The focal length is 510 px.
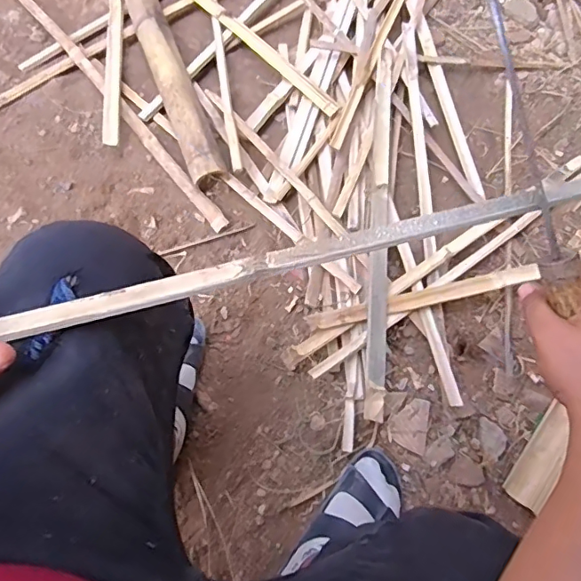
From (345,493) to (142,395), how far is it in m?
0.42

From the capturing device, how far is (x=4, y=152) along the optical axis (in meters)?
0.98

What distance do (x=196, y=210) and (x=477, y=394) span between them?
593 mm

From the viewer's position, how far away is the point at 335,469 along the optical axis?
0.79 m

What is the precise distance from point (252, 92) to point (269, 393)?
62.5cm

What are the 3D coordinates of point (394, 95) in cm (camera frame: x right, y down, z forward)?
(22.0, -41.0, 103.0)

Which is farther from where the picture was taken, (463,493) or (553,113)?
(553,113)

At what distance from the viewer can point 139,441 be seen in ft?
1.41

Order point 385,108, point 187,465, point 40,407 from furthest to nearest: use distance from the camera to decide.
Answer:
point 385,108
point 187,465
point 40,407

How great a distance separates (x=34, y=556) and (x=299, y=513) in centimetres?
44.6

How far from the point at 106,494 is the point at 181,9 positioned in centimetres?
108.5

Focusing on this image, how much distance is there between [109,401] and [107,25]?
984 mm

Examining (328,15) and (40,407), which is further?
(328,15)

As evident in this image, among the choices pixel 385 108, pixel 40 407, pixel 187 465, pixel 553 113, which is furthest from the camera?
pixel 553 113

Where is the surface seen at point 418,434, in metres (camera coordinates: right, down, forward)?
(0.204, 0.227, 0.811)

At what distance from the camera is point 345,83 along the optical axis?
3.491ft

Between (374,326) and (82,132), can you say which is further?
(82,132)

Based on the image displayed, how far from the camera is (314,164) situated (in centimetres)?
98.4

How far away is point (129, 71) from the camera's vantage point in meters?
1.06

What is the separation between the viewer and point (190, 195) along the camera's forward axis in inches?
37.46

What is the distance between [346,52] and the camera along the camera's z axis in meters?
1.06

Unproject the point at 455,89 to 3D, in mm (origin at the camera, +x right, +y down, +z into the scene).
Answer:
(386, -471, 1138)

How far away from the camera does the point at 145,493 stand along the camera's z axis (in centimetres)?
43.2
